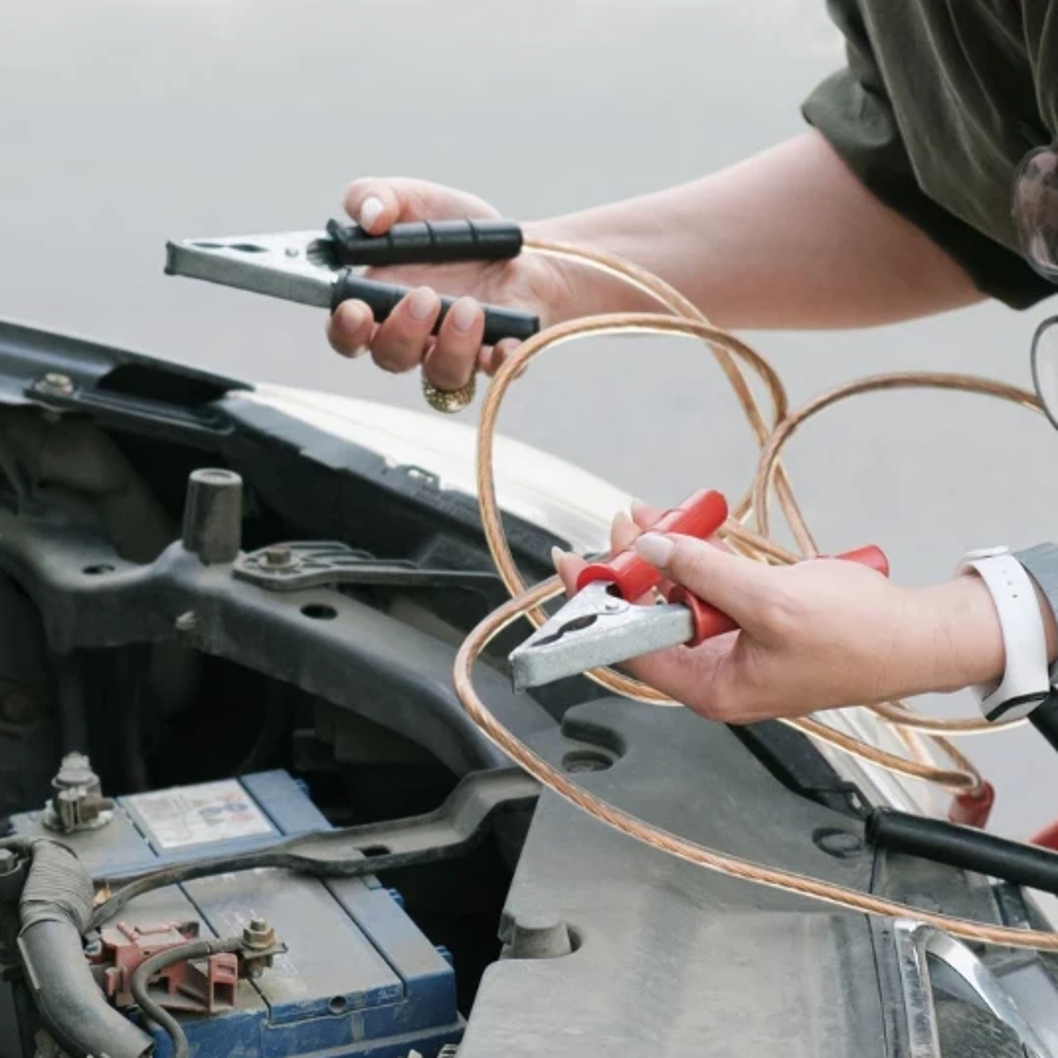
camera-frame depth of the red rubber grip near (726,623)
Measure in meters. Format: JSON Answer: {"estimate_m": 1.241}
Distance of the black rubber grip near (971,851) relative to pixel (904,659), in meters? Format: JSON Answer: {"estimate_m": 0.240}
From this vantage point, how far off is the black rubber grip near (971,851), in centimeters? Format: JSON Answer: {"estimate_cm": 142.8}
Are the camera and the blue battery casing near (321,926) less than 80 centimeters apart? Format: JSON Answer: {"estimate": false}
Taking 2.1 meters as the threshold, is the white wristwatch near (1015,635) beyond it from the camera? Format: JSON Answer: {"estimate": false}
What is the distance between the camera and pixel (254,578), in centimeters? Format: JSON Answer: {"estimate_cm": 169.3}
